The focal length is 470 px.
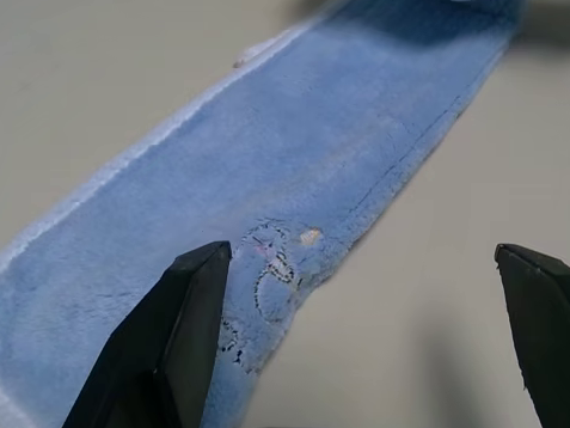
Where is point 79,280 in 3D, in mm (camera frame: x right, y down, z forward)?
(-70, 23, 167)

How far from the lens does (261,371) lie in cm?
15.4

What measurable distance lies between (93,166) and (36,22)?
14.2 cm

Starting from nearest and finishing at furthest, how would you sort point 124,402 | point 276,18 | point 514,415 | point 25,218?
point 124,402 < point 514,415 < point 25,218 < point 276,18

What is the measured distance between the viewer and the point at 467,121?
21.9 centimetres

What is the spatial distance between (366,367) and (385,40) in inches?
6.55

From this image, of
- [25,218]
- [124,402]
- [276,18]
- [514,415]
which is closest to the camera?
[124,402]

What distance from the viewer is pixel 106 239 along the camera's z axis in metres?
0.178

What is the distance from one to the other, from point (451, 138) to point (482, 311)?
0.088 meters

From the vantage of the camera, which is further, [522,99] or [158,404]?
[522,99]

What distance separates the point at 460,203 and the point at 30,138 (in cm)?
19.6

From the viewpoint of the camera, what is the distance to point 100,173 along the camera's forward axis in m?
0.204

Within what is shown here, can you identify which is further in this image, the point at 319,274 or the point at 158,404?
the point at 319,274

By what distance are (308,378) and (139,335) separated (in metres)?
0.083

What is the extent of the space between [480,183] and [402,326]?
0.076 m

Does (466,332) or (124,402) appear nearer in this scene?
(124,402)

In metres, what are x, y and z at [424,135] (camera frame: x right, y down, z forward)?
(0.060, -0.034, 0.198)

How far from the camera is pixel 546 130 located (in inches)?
8.30

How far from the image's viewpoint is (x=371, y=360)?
15.3 centimetres

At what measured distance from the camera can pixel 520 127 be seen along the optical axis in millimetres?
214

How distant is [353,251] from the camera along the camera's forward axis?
0.179 meters

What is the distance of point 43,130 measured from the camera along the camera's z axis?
0.228 m

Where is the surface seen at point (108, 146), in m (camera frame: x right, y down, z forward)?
(-0.079, -0.030, 0.217)
